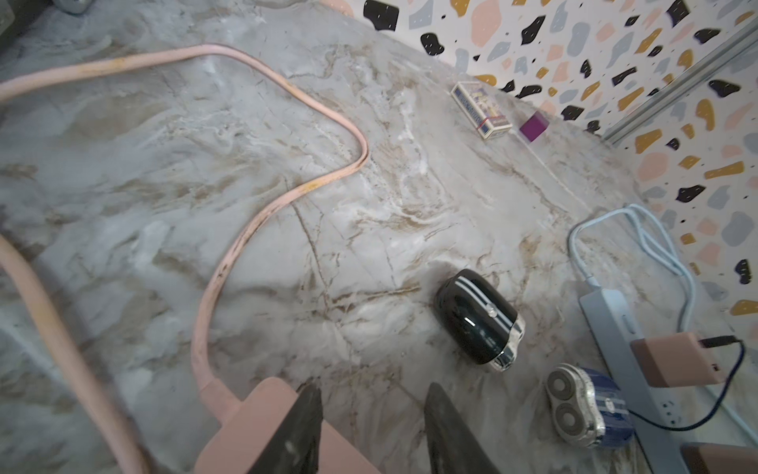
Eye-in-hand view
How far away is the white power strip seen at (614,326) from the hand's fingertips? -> approx. 31.7 centimetres
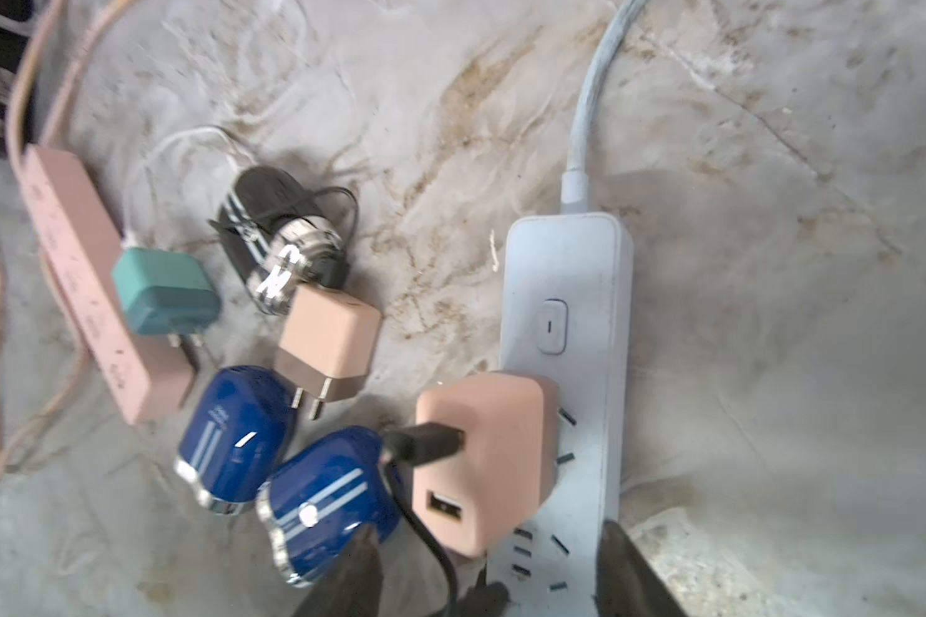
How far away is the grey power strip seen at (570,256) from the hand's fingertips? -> approx. 8.9 centimetres
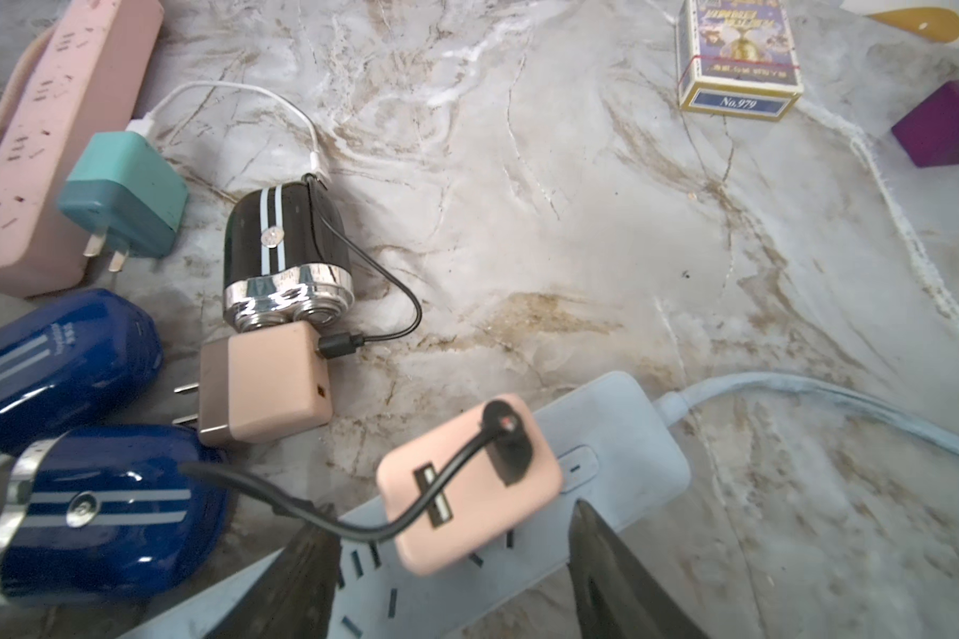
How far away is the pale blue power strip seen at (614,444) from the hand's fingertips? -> approx. 6.4 centimetres
